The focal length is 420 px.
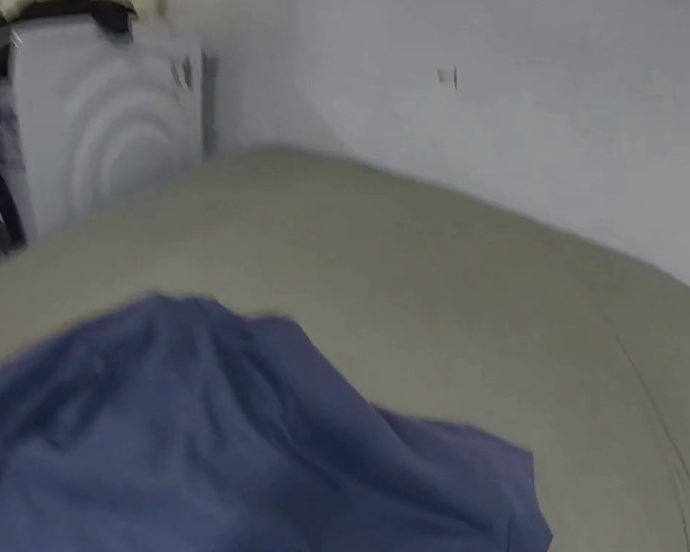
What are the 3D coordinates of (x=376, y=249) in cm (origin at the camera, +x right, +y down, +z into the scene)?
(4.1, -3.6, 55.8)

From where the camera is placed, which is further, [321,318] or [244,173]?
[244,173]

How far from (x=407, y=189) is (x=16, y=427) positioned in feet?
2.58

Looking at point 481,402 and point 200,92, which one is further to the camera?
point 200,92

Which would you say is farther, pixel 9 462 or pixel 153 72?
pixel 153 72

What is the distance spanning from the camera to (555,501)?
0.25m

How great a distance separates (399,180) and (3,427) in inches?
33.32

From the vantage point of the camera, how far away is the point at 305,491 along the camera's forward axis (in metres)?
0.23

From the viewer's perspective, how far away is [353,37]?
0.95 metres

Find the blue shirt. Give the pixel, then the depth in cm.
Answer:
(172,489), 21.4 cm

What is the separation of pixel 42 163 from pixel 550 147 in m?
1.04

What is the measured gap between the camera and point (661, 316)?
59.0cm

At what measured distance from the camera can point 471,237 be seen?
0.67 meters

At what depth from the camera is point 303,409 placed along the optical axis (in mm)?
264

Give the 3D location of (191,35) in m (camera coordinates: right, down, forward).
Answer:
(-0.341, -0.610, 0.888)

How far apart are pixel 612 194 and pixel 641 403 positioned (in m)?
0.70

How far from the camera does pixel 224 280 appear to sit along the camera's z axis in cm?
43.9

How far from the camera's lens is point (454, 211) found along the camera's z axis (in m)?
0.78
